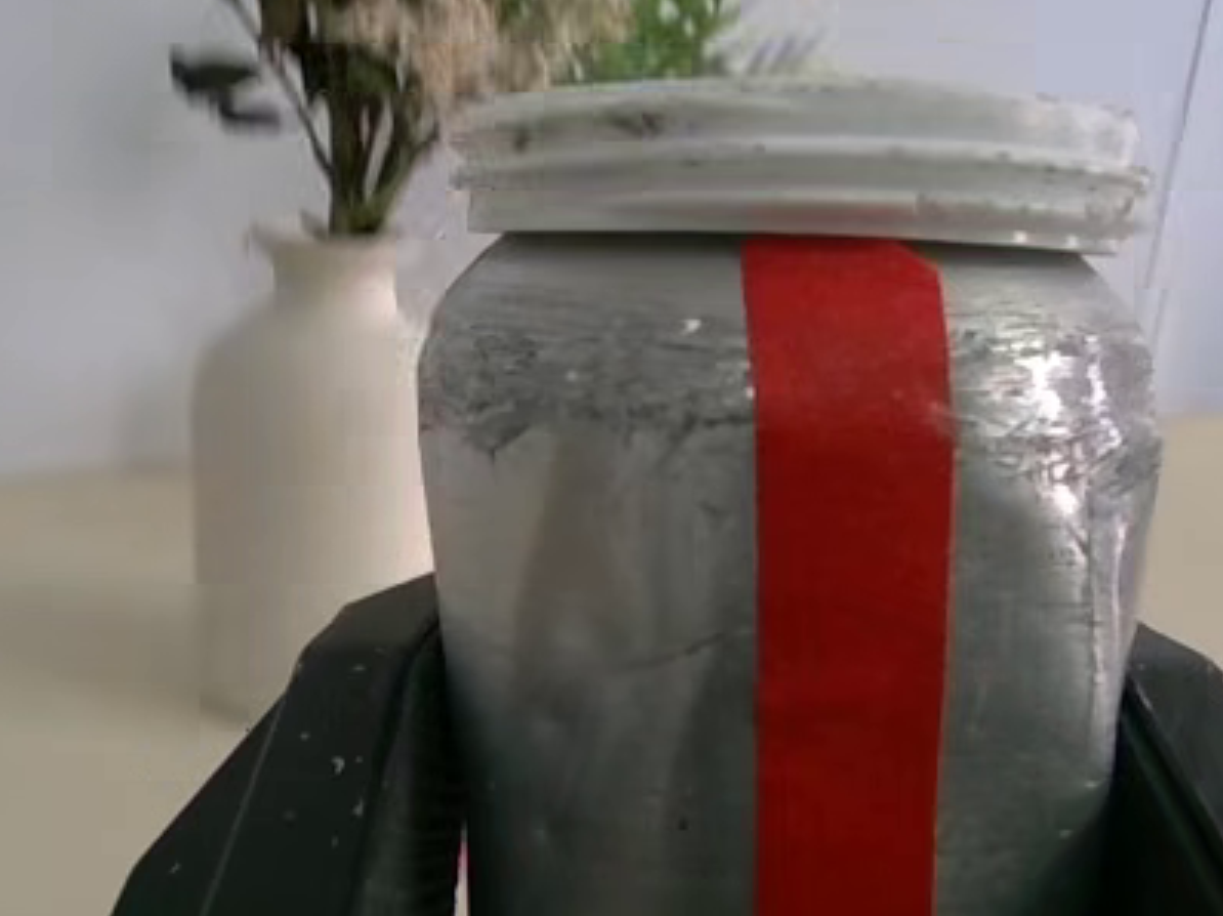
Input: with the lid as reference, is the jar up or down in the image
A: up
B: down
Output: B
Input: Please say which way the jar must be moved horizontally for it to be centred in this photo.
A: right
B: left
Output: B
